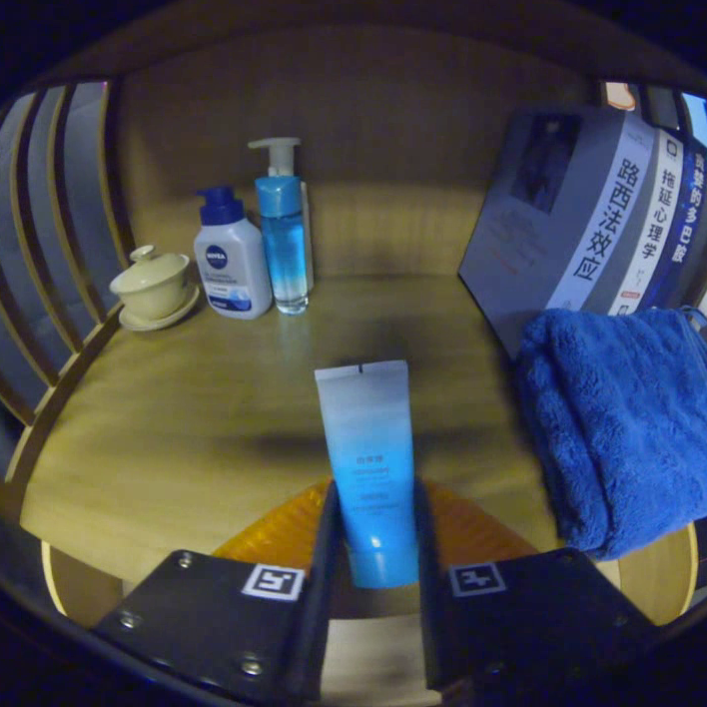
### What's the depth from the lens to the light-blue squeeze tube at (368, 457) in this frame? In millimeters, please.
About 122mm

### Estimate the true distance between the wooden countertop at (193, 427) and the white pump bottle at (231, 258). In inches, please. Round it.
About 6in

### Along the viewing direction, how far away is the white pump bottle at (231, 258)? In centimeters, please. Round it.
About 24cm

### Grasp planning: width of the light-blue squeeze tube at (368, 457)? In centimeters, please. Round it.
About 3cm

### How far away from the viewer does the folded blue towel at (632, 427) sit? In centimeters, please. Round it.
About 13cm

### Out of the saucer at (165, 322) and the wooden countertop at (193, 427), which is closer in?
The wooden countertop

